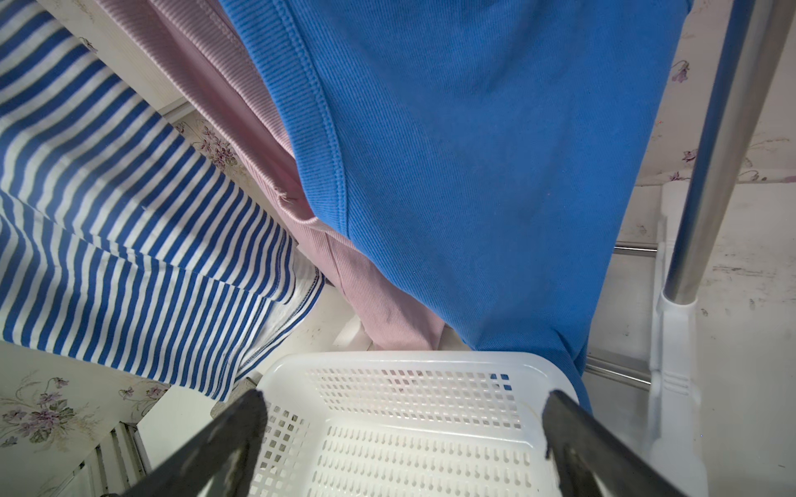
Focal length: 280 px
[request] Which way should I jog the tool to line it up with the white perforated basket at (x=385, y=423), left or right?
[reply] left
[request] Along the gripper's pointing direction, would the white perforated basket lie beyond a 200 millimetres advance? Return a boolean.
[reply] false
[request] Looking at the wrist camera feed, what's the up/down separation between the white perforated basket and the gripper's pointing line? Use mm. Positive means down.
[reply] +257
